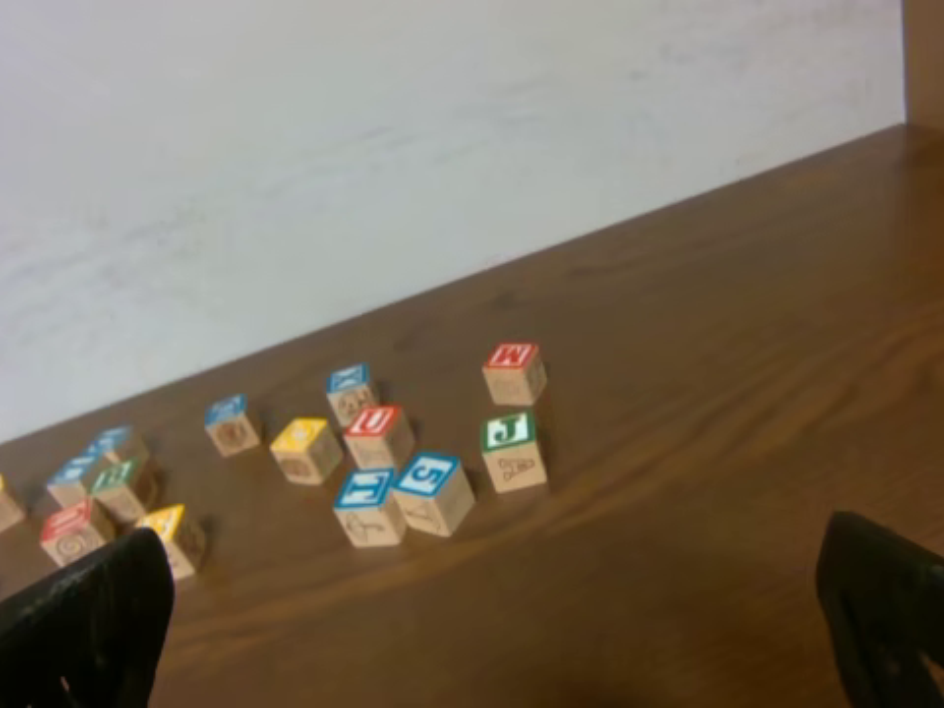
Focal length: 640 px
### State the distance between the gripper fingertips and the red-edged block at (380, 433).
0.303 m

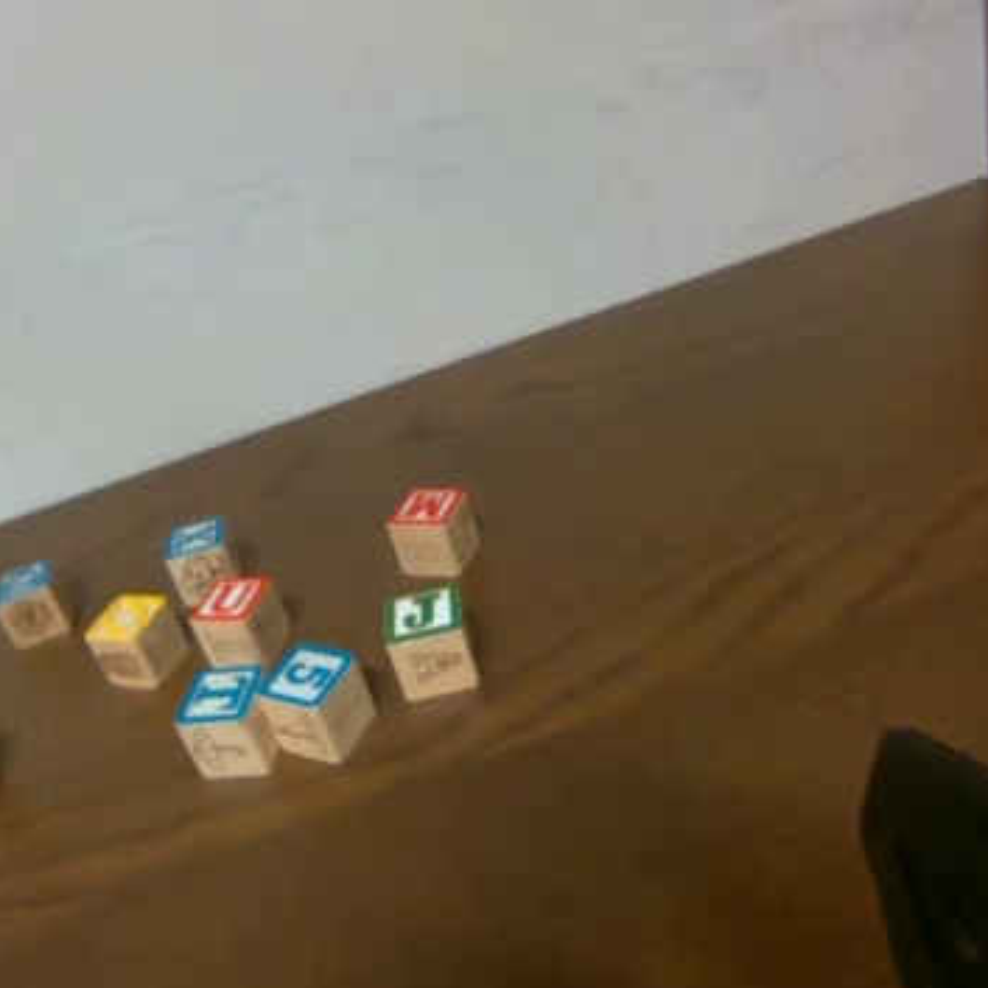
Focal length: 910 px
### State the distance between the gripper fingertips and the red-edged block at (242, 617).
0.302 m

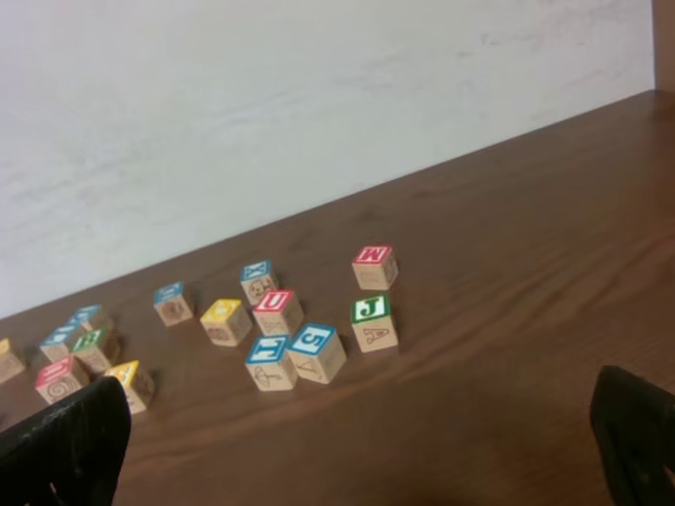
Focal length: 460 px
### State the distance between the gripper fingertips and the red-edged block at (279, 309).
0.304 m

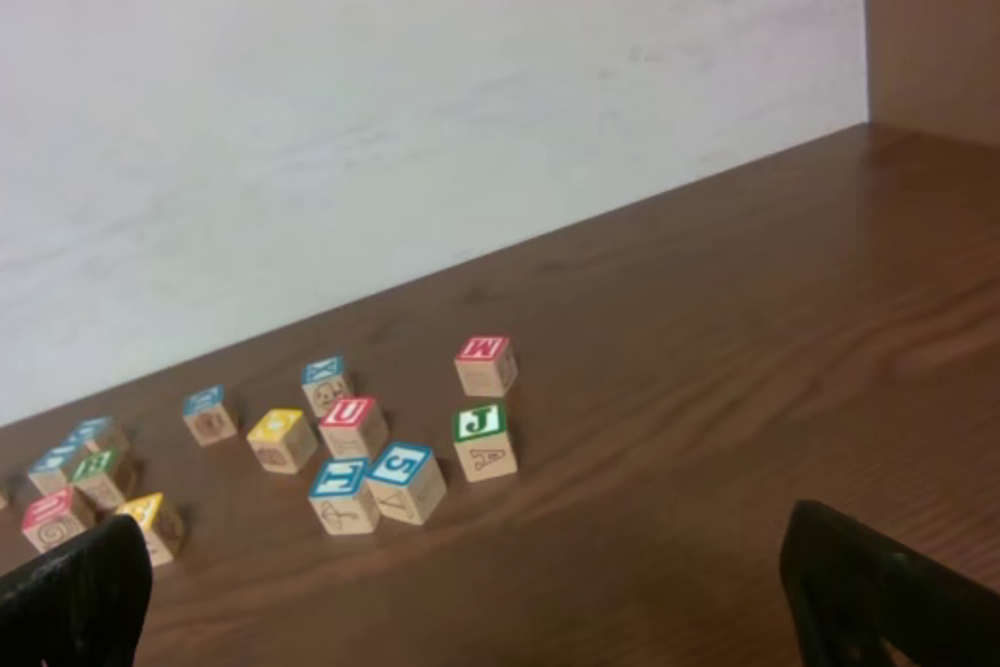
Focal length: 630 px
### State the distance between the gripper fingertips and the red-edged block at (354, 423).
0.304 m

